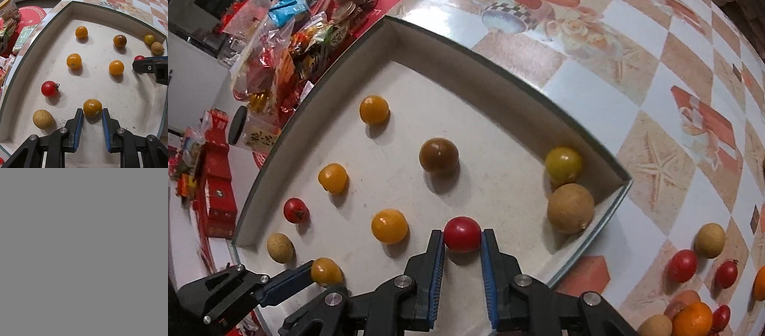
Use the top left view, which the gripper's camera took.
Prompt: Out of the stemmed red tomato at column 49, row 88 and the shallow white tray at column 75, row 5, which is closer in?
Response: The stemmed red tomato is closer to the camera.

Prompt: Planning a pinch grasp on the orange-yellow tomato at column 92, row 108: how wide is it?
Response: Something like 23 mm.

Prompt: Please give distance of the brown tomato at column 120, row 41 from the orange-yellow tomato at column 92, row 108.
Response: That's roughly 110 mm.

